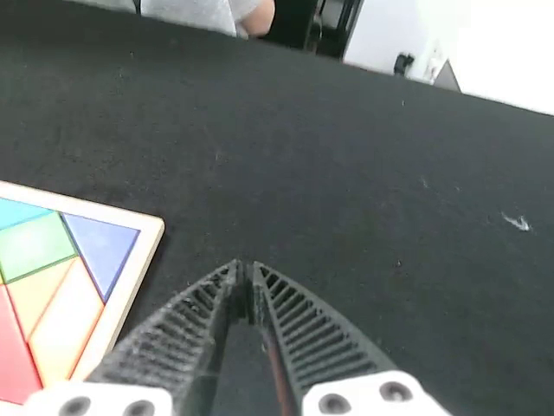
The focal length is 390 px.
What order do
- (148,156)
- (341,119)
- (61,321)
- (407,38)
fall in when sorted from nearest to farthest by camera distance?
(61,321) → (148,156) → (341,119) → (407,38)

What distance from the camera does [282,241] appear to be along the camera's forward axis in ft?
0.79

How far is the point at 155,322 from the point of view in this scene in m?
0.10

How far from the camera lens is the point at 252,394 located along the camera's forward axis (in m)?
0.18

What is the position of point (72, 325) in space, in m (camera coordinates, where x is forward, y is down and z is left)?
(0.186, 0.058, 0.094)

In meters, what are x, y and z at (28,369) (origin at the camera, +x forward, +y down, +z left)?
(0.172, 0.074, 0.107)

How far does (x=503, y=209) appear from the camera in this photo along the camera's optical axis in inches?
11.09

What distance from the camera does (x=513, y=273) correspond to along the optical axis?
248 millimetres

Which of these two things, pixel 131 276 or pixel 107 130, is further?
pixel 107 130

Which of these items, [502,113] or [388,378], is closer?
[388,378]

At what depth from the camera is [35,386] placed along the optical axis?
169mm

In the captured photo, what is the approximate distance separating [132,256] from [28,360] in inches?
2.61

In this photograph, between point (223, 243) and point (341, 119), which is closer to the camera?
point (223, 243)

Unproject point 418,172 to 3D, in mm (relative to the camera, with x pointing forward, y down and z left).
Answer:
(294, -22, -109)

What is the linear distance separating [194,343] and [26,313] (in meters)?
0.14

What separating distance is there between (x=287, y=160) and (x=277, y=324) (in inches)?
7.73

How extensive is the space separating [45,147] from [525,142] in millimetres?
371

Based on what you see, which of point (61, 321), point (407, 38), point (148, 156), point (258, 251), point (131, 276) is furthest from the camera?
point (407, 38)

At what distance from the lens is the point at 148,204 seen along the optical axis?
24.3 centimetres

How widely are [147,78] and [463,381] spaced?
11.96 inches

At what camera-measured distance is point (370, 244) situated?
0.25 meters

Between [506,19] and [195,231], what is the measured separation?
1123mm

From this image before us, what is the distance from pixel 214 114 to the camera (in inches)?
11.97
